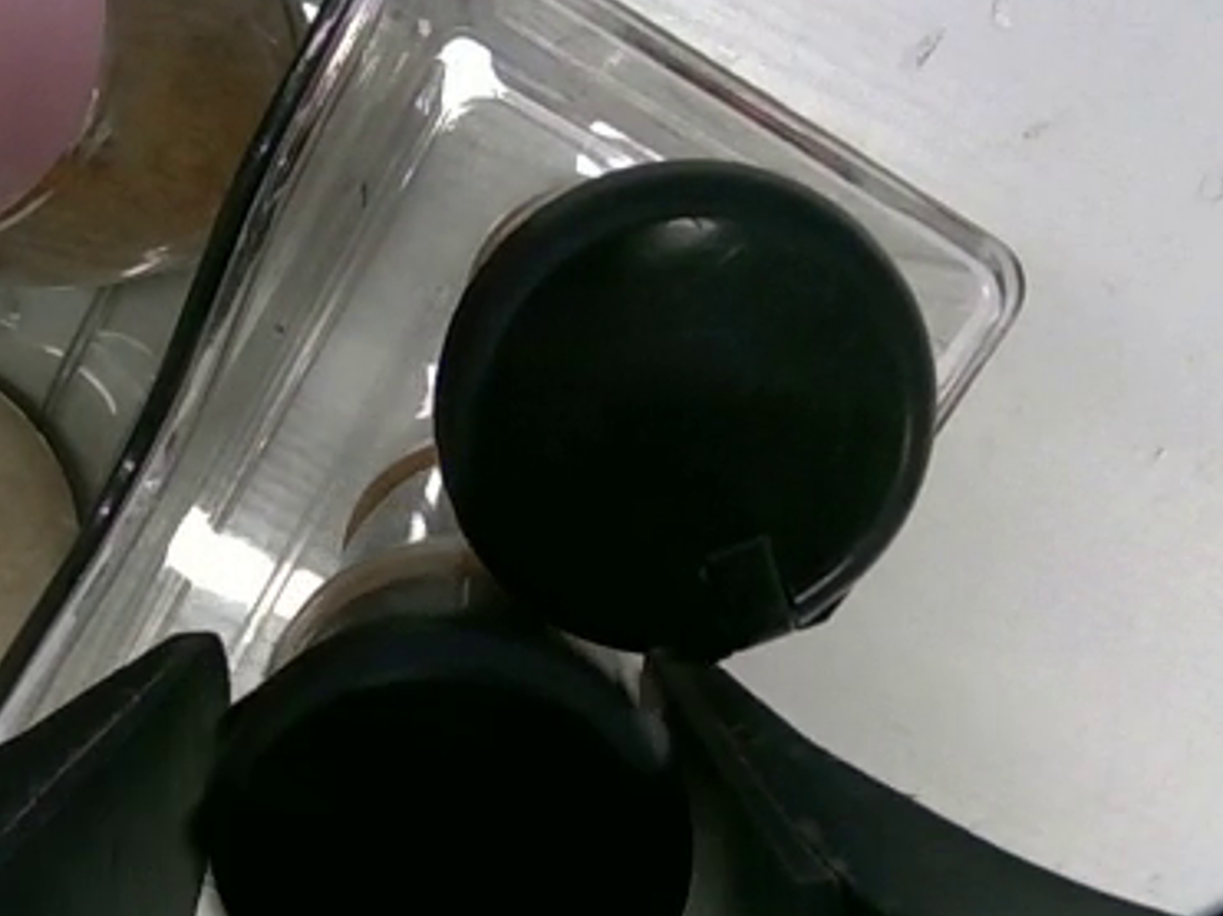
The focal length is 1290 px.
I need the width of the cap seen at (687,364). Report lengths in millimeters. About 39 millimeters
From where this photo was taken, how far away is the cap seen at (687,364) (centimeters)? About 9.8 centimeters
